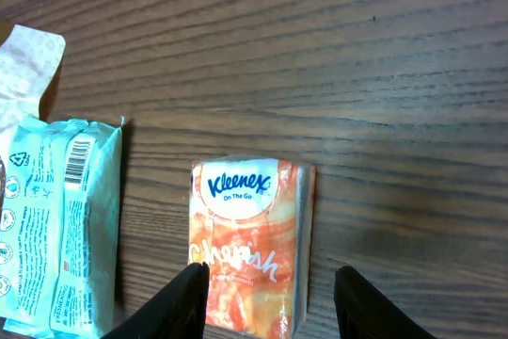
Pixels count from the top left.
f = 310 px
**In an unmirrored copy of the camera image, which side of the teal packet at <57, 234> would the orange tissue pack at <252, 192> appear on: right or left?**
right

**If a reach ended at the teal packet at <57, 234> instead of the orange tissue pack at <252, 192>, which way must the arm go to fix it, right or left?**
right

